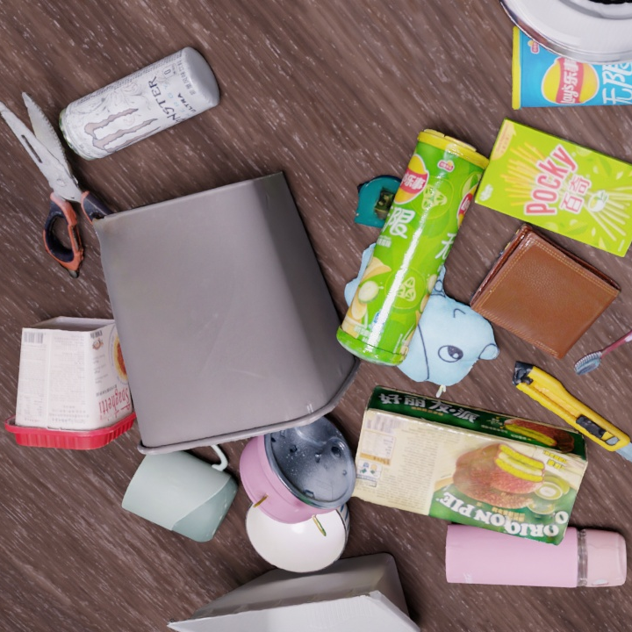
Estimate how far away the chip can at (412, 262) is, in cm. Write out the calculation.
Opposite edges: (457, 139), (363, 359)
Actual size parallel to the image plane: about 22.6 cm
Size in the image = sqrt((457 - 363)^2 + (359 - 139)^2) = 239 px
Focal length: about 810 px
Depth = focal length * actual size / size in the image = 810 * 22.6 / 239 = 76.6 cm
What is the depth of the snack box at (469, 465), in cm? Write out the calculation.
Opposite edges: (358, 440), (578, 490)
Actual size parallel to the image plane: about 24.5 cm
Size in the image = sqrt((578 - 358)^2 + (490 - 440)^2) = 226 px
Depth = focal length * actual size / size in the image = 810 * 24.5 / 226 = 87.8 cm
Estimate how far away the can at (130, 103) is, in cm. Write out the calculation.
Opposite edges: (66, 142), (213, 71)
Actual size parallel to the image plane: about 15.6 cm
Size in the image = sqrt((213 - 66)^2 + (142 - 71)^2) = 163 px
Depth = focal length * actual size / size in the image = 810 * 15.6 / 163 = 77.5 cm
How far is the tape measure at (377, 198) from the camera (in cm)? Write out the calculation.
Opposite edges: (382, 175), (368, 226)
Actual size parallel to the image plane: about 5.3 cm
Size in the image = sqrt((382 - 368)^2 + (226 - 175)^2) = 53 px
Depth = focal length * actual size / size in the image = 810 * 5.3 / 53 = 81.0 cm
